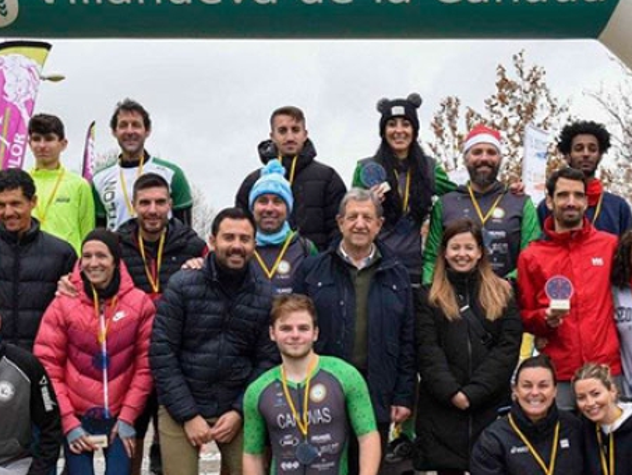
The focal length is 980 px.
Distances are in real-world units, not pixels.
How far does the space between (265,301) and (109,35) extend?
284 centimetres

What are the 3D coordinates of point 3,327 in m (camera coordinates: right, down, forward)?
(-1.67, 0.48, 5.24)

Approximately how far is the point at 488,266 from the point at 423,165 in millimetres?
944

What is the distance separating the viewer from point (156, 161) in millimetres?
6251

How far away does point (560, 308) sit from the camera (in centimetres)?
475

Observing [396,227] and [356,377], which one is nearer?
[356,377]

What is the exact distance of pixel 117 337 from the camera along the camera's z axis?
4.94 m

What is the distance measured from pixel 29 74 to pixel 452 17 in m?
5.34

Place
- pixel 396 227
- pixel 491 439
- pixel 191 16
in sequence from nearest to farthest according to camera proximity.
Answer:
pixel 491 439 → pixel 396 227 → pixel 191 16

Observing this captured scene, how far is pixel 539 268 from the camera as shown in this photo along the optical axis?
5.04 meters

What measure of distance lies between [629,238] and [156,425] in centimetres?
261

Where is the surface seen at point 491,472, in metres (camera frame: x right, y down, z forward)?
(0.82, 1.10, 4.49)

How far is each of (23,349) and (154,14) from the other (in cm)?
281

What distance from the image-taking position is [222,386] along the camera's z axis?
4815mm

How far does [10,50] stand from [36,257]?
565 centimetres

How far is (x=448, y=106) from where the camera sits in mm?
31539

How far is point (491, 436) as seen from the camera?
14.9ft

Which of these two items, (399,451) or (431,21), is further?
(431,21)

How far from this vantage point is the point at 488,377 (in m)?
4.77

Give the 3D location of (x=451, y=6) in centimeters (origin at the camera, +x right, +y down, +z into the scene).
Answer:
(91, -155, 658)

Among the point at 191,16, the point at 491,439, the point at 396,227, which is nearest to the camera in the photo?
the point at 491,439

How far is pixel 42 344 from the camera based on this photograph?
4.93 meters

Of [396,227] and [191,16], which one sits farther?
[191,16]
